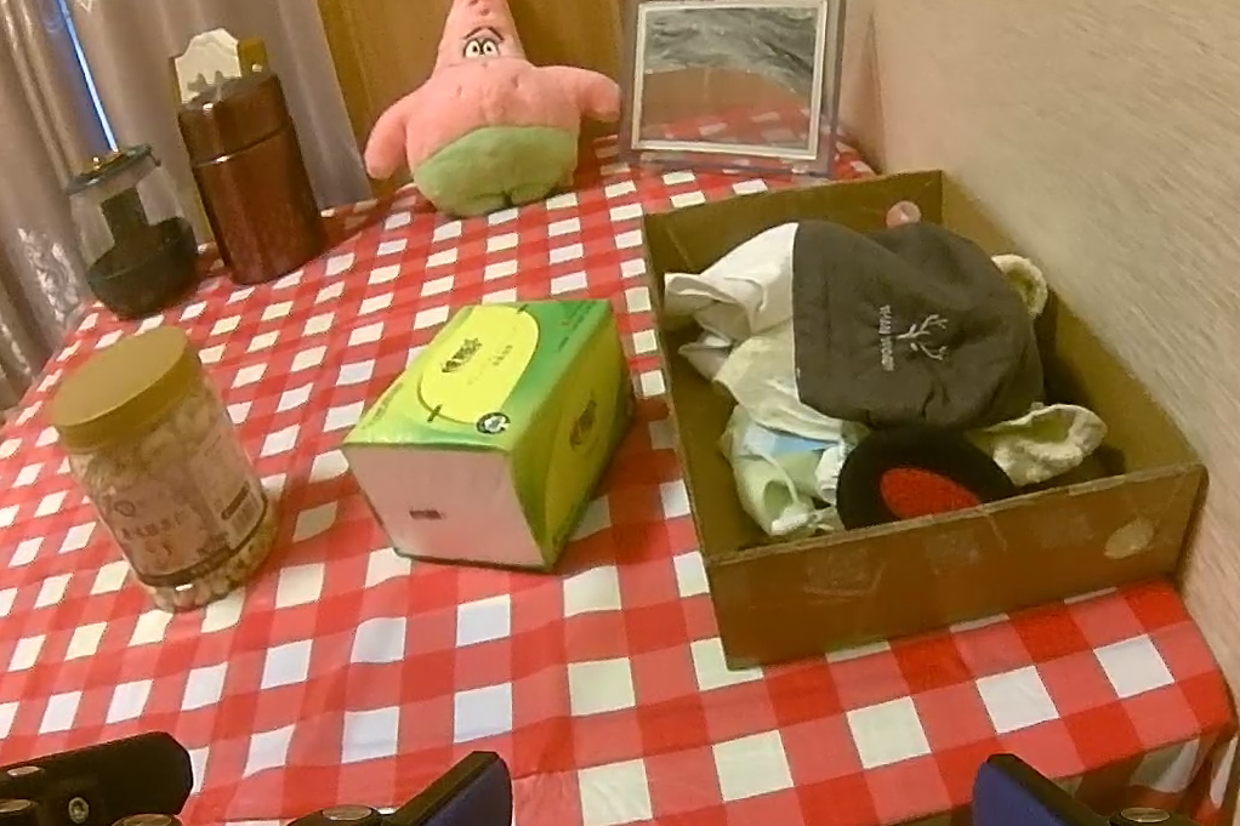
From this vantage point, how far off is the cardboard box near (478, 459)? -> 0.379 m
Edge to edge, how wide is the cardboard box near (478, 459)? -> 0.112 m
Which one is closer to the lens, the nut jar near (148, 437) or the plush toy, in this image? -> The nut jar
